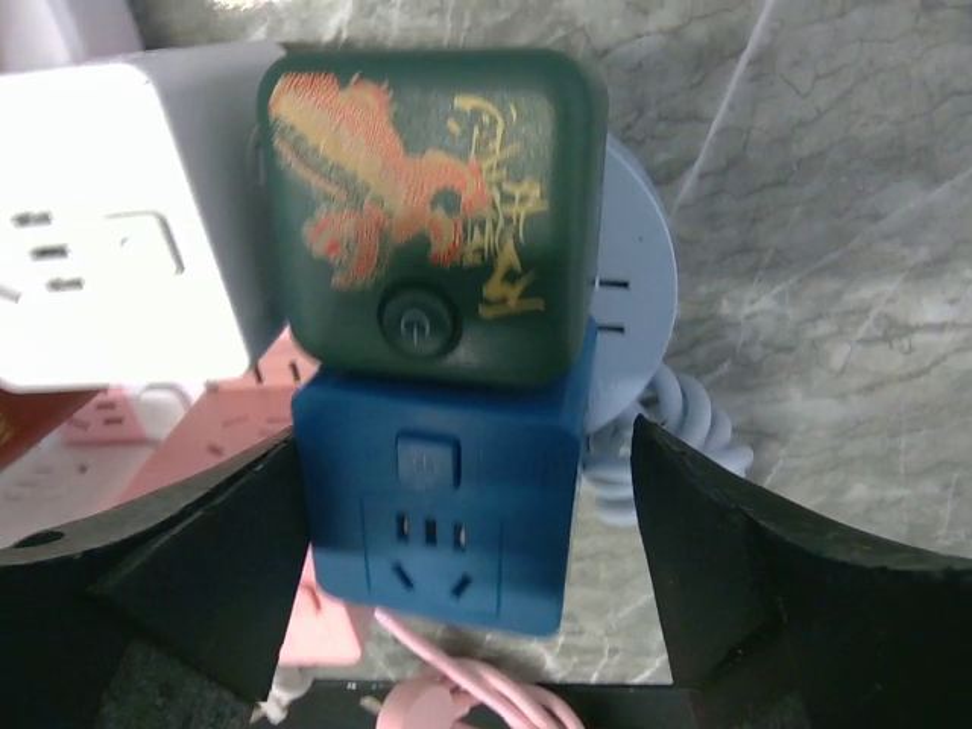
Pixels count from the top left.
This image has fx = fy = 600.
Q1. vector from the fingertips to the glossy blue plastic cube socket, camera axes (x right, y down, z forward), in mm?
A1. (-6, 7, -29)

Q2. Give the dark-green dragon-printed cube plug's location relative to the fingertip point as (x, y, z) in mm; axes follow the camera with x right, y down, z forward.
A2. (-4, -48, -54)

